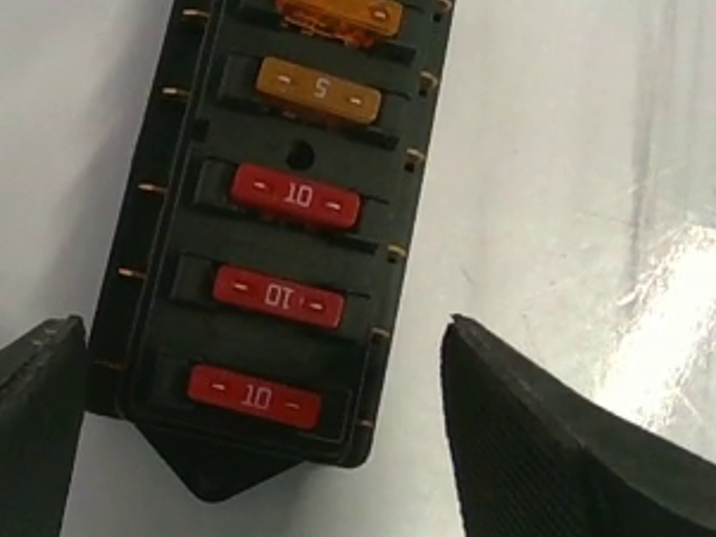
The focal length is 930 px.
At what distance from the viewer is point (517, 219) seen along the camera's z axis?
7.11 inches

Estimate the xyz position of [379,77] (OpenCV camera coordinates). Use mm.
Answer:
(3, -31, 150)

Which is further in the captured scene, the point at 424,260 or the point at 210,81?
the point at 424,260

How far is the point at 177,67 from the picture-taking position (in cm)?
15.2

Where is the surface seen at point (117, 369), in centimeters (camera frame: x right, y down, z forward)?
(-3.8, 1.6, 14.5)

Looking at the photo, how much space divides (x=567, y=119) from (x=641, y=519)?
0.387ft

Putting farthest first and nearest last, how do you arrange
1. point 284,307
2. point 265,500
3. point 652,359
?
point 652,359
point 265,500
point 284,307

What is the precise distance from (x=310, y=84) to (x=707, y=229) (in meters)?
0.091

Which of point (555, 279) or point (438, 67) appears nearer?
point (438, 67)

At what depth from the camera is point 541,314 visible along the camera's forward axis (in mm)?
180

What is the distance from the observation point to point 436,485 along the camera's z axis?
17.2cm

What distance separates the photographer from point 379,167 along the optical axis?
151mm

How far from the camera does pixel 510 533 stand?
11.6 cm

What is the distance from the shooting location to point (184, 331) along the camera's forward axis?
0.466 ft

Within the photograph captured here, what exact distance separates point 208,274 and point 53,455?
3.6 centimetres

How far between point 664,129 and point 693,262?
2.7 centimetres

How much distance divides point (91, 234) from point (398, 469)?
0.226 ft

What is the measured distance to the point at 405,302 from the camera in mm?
173

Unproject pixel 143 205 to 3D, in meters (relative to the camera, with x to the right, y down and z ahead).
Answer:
(-0.035, -0.010, 0.148)

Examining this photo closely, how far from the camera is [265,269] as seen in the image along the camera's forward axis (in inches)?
5.71

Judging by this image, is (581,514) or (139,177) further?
(139,177)

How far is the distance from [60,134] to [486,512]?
0.095 metres

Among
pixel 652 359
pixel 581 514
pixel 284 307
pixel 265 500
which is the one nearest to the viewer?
pixel 581 514
